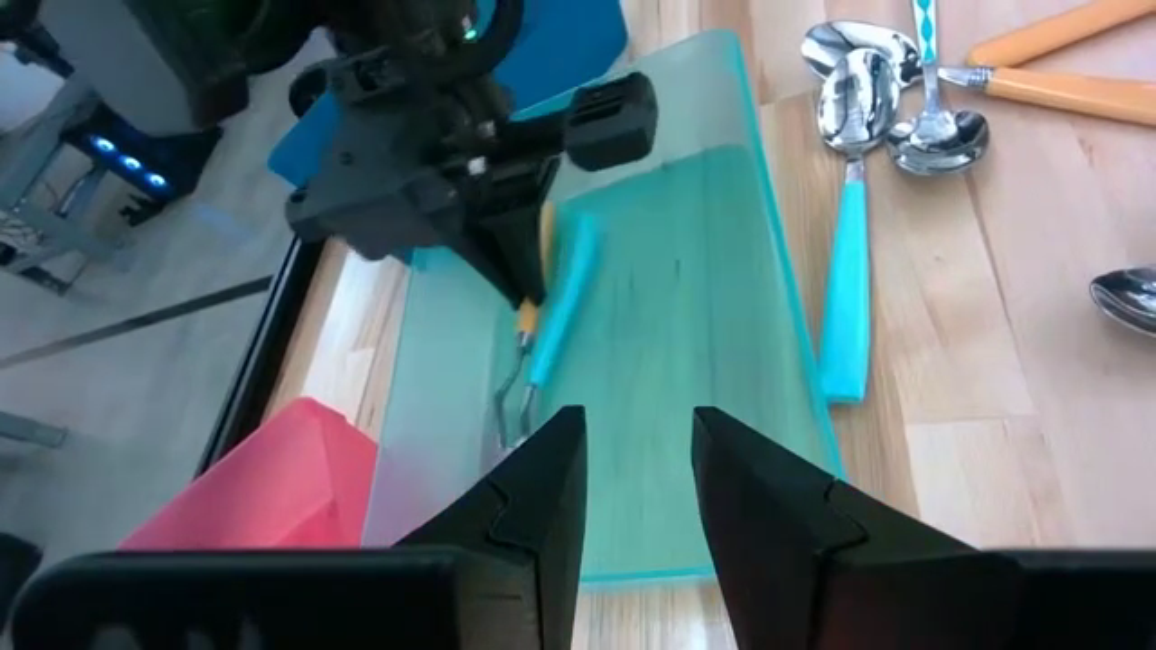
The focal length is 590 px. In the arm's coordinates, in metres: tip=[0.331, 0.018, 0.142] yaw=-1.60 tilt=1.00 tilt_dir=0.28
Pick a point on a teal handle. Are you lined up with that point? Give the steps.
Teal handle: pixel (844, 351)
Where the gripper would land if it went straight down: (780, 574)
Error right in the image ≈ 0.044 m
Error up in the image ≈ 0.083 m
Image right, in the arm's axes = (cos(yaw), sin(yaw)) = (cos(-1.60), sin(-1.60)) = (-0.029, -1.000)
Image up, in the arm's axes = (-sin(yaw), cos(yaw)) = (1.000, -0.029)
Move = error right × image right + error up × image up = 0.044 × (-0.029, -1.000) + 0.083 × (1.000, -0.029) = (0.082, -0.046) m
Goal = tip + move = (0.331, 0.018) + (0.082, -0.046) = (0.413, -0.028) m
Length of the move = √(0.082² + (-0.046)²) = 0.094 m
Lined up (within 0.02 m)? 0.094 ≥ 0.02, so no
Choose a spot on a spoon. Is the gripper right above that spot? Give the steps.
Spoon: pixel (860, 87)
Where the gripper would land if it went straight down: (780, 574)
Error right in the image ≈ 0.085 m
Error up in the image ≈ 0.222 m
Image right, in the arm's axes = (cos(yaw), sin(yaw)) = (cos(-1.60), sin(-1.60)) = (-0.029, -1.000)
Image up, in the arm's axes = (-sin(yaw), cos(yaw)) = (1.000, -0.029)
Move = error right × image right + error up × image up = 0.085 × (-0.029, -1.000) + 0.222 × (1.000, -0.029) = (0.220, -0.091) m
Goal = tip + move = (0.331, 0.018) + (0.220, -0.091) = (0.551, -0.073) m
Length of the move = √(0.220² + (-0.091)²) = 0.238 m
Lined up (within 0.02 m)? 0.238 ≥ 0.02, so no
